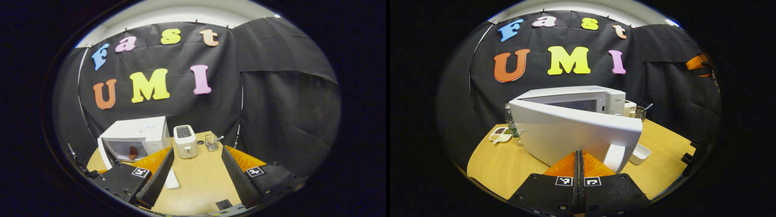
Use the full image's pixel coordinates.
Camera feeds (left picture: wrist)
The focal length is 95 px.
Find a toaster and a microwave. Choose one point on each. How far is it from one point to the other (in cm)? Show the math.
Toaster: pixel (185, 141), depth ≈ 50.4 cm
Microwave: pixel (136, 139), depth ≈ 39.1 cm
Gap across the image ≈ 24.0 cm
Depth gap = 50.4 - 39.1 = 11.3 cm
Straight-line distance = √(gap across the image² + depth gap²) = √(24.0² + 11.3²) = 26.5 cm
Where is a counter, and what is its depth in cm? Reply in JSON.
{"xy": [199, 178], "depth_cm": 39.1}
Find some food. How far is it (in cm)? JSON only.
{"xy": [132, 152], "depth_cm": 49.3}
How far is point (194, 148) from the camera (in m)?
0.531
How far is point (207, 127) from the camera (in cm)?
98.2
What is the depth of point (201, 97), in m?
0.888
